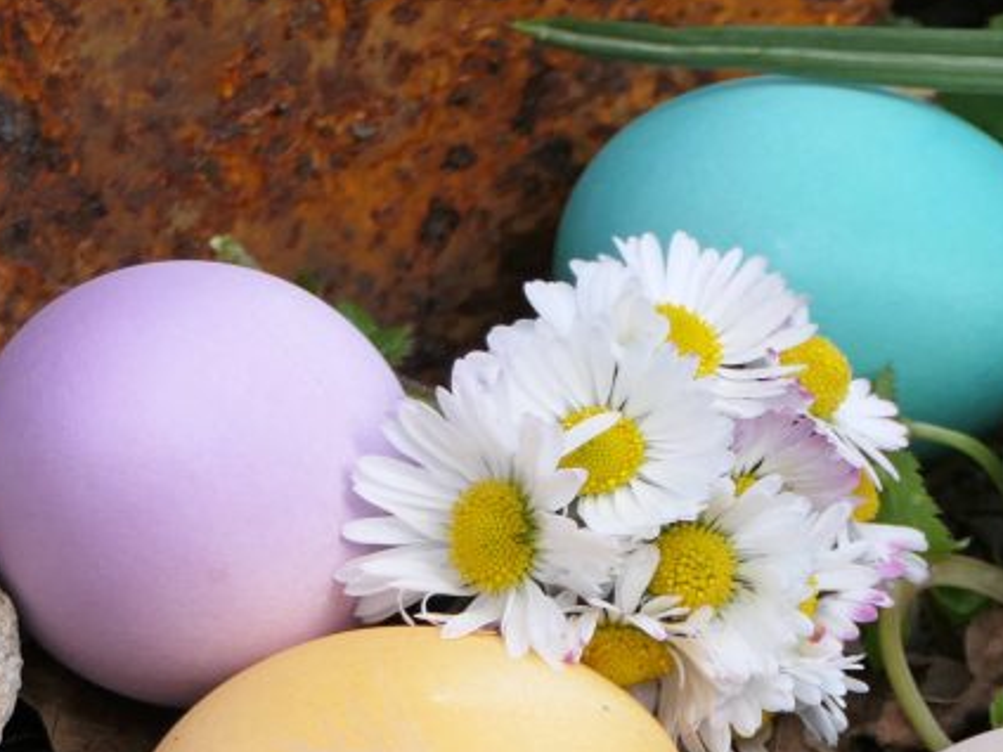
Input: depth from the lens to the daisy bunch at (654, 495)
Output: 448 mm
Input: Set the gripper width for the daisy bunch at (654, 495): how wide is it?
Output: 60 mm
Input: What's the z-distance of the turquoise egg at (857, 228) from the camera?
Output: 493 mm
